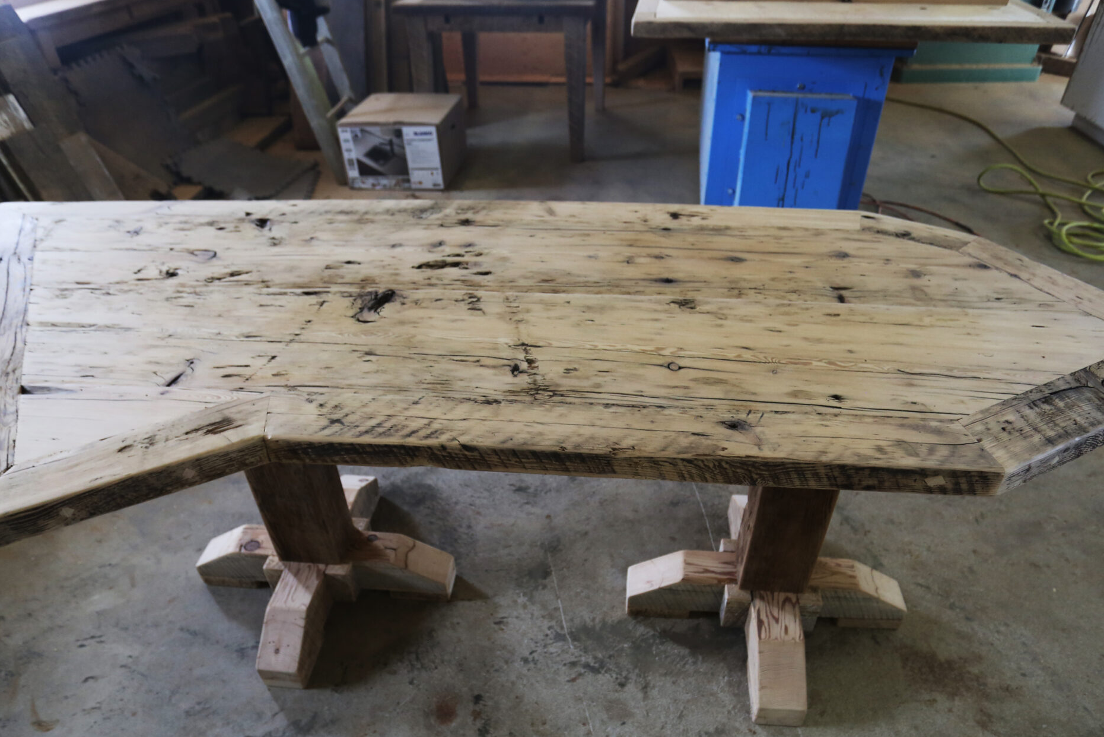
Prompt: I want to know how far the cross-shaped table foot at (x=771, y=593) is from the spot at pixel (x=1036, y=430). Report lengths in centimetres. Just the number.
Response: 70.2

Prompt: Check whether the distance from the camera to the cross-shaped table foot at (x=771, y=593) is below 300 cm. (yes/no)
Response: Yes.

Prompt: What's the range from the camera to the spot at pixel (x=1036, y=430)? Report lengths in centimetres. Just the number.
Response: 111.3

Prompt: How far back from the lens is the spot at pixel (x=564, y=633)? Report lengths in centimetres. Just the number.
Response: 181.2

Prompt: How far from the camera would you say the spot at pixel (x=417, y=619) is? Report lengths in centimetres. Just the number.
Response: 184.6

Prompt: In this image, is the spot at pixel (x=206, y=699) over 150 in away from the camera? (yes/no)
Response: No.

